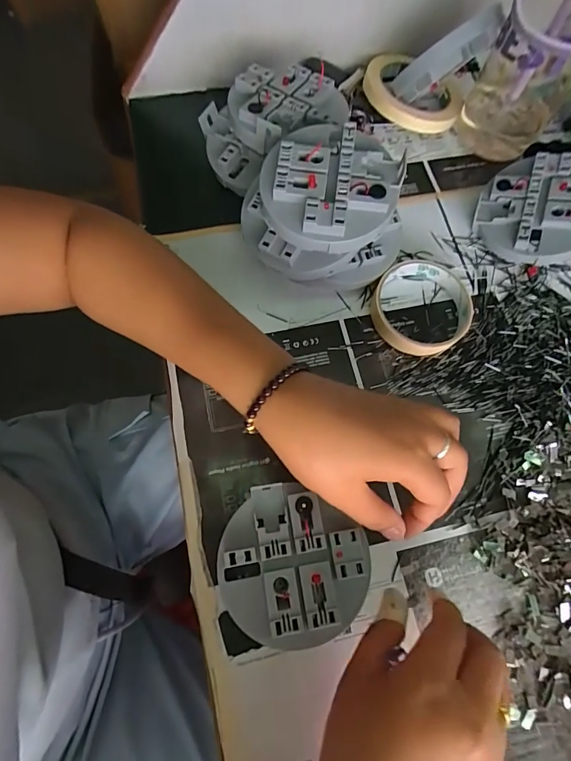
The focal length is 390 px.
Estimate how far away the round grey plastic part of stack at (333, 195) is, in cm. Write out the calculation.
Opposite edges: (259, 181), (403, 181)
Actual size: about 10.7 cm
Size in pixels = 403 - 259 = 144 px
Depth = focal length * actual size / size in pixels = 390 * 10.7 / 144 = 29.0 cm
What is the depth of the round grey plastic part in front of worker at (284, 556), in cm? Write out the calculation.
Opposite edges: (291, 482), (291, 651)
Actual size: about 11.6 cm
Size in pixels = 651 - 482 = 169 px
Depth = focal length * actual size / size in pixels = 390 * 11.6 / 169 = 26.8 cm
